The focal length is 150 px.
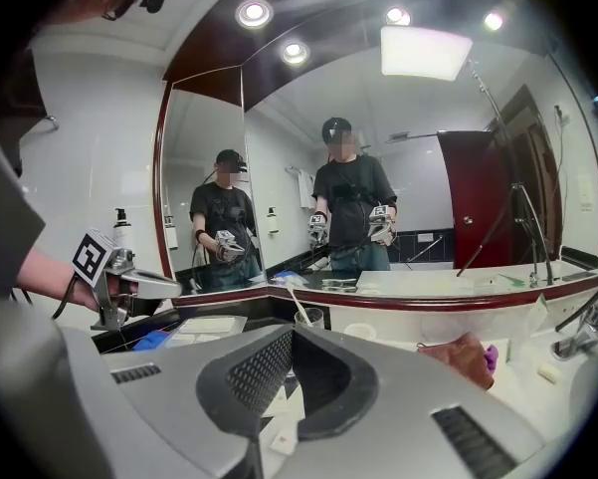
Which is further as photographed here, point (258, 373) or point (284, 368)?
point (284, 368)

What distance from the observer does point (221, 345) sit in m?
0.064

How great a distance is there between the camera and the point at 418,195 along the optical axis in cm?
178.9

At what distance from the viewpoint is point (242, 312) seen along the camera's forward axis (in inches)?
19.76

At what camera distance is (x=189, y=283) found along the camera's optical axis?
476 mm

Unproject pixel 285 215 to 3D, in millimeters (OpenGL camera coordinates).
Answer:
(-107, 185, -1149)

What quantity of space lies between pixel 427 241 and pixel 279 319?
2.444 metres

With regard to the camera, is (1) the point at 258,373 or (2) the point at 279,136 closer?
(1) the point at 258,373

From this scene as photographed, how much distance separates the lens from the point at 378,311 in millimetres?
321

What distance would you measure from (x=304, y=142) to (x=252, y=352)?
75.88 inches

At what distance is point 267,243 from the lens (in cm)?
95.5

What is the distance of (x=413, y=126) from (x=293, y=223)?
188.7 cm

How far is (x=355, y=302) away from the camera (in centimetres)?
35.3

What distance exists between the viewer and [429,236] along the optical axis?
6.074ft

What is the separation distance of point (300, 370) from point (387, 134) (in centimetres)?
233.9

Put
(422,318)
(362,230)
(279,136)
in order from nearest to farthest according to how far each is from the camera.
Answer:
(422,318) < (362,230) < (279,136)

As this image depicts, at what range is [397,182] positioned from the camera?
189.8cm

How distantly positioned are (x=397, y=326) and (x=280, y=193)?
106.8cm

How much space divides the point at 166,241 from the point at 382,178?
1120mm

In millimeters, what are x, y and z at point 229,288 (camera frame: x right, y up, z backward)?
(-254, -177, -500)

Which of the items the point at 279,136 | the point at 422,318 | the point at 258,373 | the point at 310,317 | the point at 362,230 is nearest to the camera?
the point at 258,373

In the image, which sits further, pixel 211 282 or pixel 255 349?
pixel 211 282

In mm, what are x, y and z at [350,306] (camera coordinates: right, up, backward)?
(135, -172, -358)
